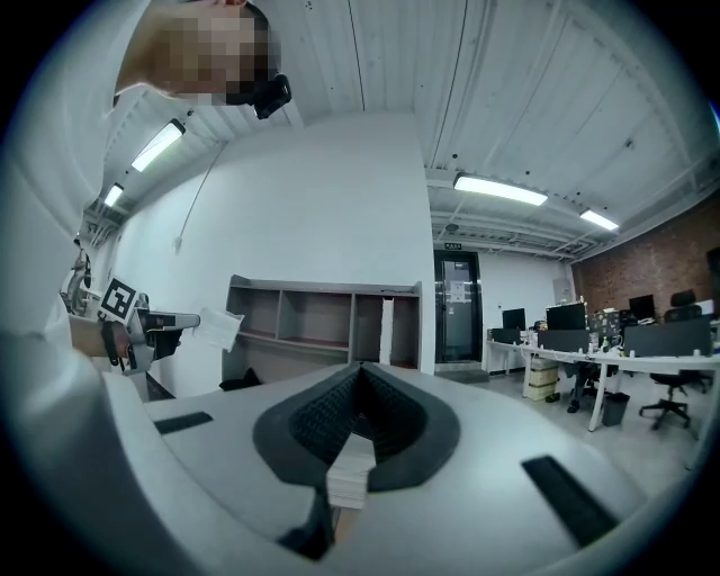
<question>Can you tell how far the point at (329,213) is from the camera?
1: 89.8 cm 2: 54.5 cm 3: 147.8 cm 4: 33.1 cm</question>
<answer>1</answer>
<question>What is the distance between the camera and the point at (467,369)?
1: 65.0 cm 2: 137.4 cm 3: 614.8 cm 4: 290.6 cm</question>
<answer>4</answer>
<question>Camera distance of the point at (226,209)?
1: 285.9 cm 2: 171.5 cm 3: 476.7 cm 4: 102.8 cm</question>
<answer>4</answer>
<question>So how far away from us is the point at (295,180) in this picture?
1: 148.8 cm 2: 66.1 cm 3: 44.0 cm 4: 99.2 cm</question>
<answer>4</answer>
